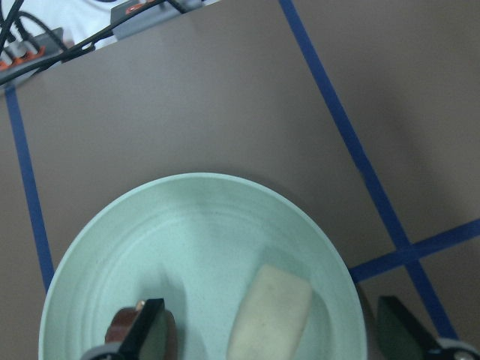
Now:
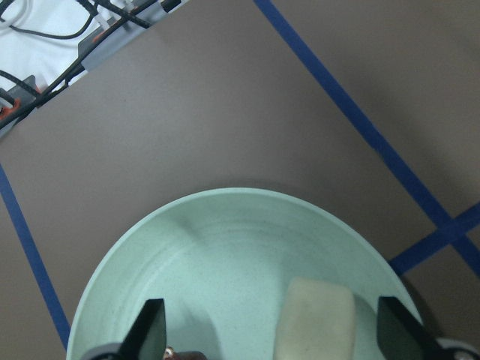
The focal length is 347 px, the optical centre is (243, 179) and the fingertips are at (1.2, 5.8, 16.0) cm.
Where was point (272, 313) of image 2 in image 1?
[238, 292]
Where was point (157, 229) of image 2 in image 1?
[153, 197]
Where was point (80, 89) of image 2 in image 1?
[107, 54]
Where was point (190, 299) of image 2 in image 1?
[168, 265]
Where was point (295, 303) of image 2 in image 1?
[261, 285]
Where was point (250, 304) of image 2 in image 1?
[221, 280]
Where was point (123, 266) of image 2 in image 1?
[115, 223]
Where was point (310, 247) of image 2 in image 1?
[285, 242]
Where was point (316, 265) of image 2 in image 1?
[286, 259]
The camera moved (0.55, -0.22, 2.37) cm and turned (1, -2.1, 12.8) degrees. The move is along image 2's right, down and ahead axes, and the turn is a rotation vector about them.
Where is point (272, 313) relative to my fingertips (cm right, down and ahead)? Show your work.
Match in image 1: (238, 292)
Lens distortion: small
With the camera's turn undone = (238, 292) rotated by (-1, 2.1, -12.8) degrees = (277, 296)
Shift in y = 296 - 313 = -17 px
Pixels from centre = 296 - 179 = 117 px
Depth = (focal length × move down - pixels from centre × move ahead) / shift = (347 × (-0.22) - 117 × 2.37) / (-17) = (-76.34 - 277.29) / (-17) = -353.63 / (-17) = 20.8 cm
Right of the camera = (x - centre x) × depth / focal length = (272 - 243) × 20.8 / 347 = 1.7 cm
Down from the camera = (y - centre y) × depth / focal length = (313 - 179) × 20.8 / 347 = 8.0 cm
Offset = (right, down, depth) - fingertips = (1.7, 8.0, 20.8) - (1.2, 5.8, 16.0) = (0.5, 2.2, 4.8) cm
Between the fingers? no
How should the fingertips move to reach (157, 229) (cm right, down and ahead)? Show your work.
Match in image 1: (153, 197)
Lens distortion: small
With the camera's turn undone = (153, 197) rotated by (-1, 2.1, -12.8) degrees = (173, 221)
Shift in x = 173 - 157 = 16 px
Pixels from centre = 173 - 243 = -70 px
Depth = (focal length × move right - pixels from centre × move ahead) / shift = (347 × 0.55 - (-70) × 2.37) / 16 = (190.85 - (-165.9)) / 16 = 356.75 / 16 = 22.3 cm
Right of the camera = (x - centre x) × depth / focal length = (157 - 243) × 22.3 / 347 = -5.5 cm
Down from the camera = (y - centre y) × depth / focal length = (229 - 179) × 22.3 / 347 = 3.2 cm
Offset = (right, down, depth) - fingertips = (-5.5, 3.2, 22.3) - (1.2, 5.8, 16.0) = (-6.7, -2.6, 6.3) cm
Between the fingers? no
